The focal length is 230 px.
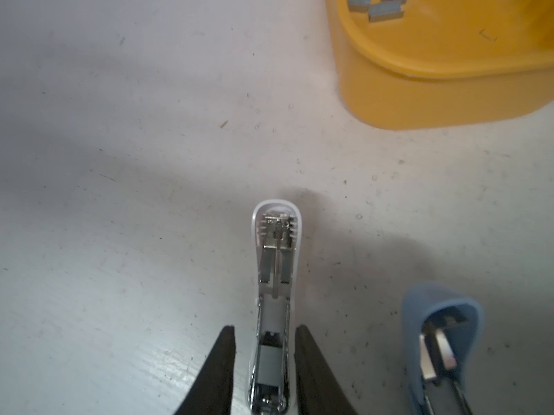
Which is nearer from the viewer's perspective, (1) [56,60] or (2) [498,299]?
(2) [498,299]

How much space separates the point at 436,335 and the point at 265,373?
85 millimetres

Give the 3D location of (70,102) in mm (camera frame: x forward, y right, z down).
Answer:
(214, -201, -96)

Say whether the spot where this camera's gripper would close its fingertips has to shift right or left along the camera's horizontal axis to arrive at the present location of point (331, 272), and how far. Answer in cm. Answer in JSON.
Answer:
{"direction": "right", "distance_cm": 4.0}

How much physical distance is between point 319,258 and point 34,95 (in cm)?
31.5

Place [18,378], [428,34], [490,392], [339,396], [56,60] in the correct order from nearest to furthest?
[339,396] → [490,392] → [18,378] → [428,34] → [56,60]

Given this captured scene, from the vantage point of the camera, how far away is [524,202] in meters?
0.15

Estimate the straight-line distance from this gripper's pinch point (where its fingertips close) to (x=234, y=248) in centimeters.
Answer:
7.4

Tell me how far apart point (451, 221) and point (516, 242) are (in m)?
0.04

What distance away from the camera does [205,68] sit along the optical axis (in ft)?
0.69

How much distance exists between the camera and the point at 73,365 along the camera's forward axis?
14.9cm

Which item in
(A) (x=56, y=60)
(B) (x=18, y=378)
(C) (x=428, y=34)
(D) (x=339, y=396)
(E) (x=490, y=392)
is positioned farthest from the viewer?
(A) (x=56, y=60)

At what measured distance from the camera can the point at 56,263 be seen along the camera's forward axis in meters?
0.17

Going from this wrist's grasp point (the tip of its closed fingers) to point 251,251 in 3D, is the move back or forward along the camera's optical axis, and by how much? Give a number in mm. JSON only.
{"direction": "forward", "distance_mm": 64}

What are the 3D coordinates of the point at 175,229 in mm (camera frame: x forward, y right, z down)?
(168, -75, 15)

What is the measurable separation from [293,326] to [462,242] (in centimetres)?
11.4

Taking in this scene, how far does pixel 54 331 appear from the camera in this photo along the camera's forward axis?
156 millimetres

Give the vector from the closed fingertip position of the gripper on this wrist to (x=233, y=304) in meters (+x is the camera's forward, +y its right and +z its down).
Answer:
(0.056, -0.022, 0.010)

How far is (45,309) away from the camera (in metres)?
0.16

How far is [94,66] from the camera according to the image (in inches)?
8.88

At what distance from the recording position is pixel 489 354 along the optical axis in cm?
13.3

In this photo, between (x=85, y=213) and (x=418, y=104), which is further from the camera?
(x=85, y=213)

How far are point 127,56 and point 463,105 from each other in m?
0.28

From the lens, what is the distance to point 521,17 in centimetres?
18.5

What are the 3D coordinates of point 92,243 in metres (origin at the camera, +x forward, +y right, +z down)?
(0.171, -0.142, 0.026)

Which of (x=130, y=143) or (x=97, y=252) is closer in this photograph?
(x=97, y=252)

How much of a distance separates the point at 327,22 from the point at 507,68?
0.507 ft
